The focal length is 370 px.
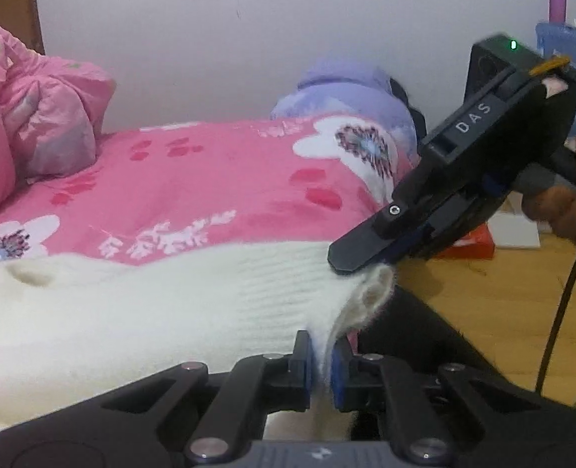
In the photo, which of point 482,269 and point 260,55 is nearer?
point 482,269

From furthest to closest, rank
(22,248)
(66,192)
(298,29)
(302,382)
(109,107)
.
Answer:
(109,107), (298,29), (66,192), (22,248), (302,382)

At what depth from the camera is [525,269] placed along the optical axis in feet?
3.140

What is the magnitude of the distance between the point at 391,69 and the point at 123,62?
1176mm

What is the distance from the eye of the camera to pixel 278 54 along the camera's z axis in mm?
1306

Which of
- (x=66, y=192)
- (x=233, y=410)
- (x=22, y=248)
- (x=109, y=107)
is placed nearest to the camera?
(x=233, y=410)

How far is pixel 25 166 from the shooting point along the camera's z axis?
631 millimetres

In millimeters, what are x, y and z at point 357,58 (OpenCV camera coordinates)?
(243, -653, 1244)

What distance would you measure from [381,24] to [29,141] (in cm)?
115.7

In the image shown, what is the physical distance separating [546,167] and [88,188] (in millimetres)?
652

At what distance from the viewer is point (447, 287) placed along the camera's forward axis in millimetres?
956

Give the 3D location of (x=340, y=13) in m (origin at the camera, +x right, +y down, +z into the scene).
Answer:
(0.174, -0.805, 1.165)

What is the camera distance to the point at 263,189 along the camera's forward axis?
462mm

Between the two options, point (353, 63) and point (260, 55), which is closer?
point (353, 63)

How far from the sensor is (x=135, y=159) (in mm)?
669

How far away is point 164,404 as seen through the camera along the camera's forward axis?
7.3 cm

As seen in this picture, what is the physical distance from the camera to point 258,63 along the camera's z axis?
4.417 ft

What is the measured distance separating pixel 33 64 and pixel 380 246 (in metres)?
0.904

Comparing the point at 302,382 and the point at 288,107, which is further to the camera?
the point at 288,107

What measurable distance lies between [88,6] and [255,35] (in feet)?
2.938

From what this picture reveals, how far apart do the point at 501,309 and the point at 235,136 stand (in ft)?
2.578

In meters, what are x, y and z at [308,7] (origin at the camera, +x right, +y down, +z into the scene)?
(0.059, -0.836, 1.180)

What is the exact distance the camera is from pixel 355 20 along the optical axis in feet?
3.828
